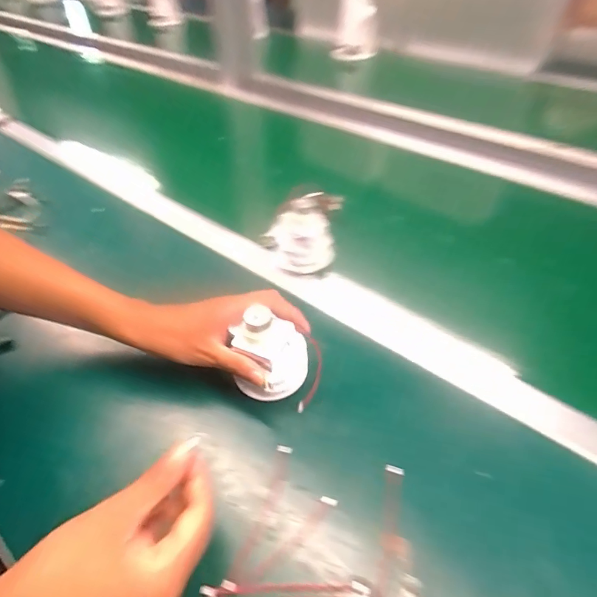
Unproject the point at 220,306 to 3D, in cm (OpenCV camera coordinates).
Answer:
(-7.1, 0.8, 36.8)

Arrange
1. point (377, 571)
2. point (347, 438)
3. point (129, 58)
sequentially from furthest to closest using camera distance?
1. point (129, 58)
2. point (347, 438)
3. point (377, 571)

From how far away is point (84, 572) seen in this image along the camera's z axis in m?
0.210

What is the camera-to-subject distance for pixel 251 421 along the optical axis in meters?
0.361

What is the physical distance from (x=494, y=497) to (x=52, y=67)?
187.5 centimetres

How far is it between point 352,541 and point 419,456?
87mm

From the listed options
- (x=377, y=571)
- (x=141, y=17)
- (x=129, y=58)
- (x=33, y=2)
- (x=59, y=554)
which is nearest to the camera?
(x=59, y=554)

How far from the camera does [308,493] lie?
0.316m

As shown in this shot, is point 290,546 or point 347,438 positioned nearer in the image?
point 290,546

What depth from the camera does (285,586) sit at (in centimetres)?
27.4

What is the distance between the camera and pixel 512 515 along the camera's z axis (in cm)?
30.2

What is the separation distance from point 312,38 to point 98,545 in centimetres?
130.8

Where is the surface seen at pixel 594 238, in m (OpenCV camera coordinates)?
(0.363, -0.074, 0.495)

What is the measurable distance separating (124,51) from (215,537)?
4.208ft

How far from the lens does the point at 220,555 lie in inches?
11.20

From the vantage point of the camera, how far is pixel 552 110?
3.132 ft

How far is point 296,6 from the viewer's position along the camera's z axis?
121.0 cm

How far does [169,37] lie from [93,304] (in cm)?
151.4

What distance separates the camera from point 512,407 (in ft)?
1.221

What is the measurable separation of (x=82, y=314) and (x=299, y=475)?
0.238m

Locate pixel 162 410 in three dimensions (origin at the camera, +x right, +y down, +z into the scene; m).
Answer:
(-0.128, 0.105, 0.374)

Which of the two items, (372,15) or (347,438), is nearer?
(347,438)

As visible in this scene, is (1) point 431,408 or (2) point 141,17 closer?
(1) point 431,408
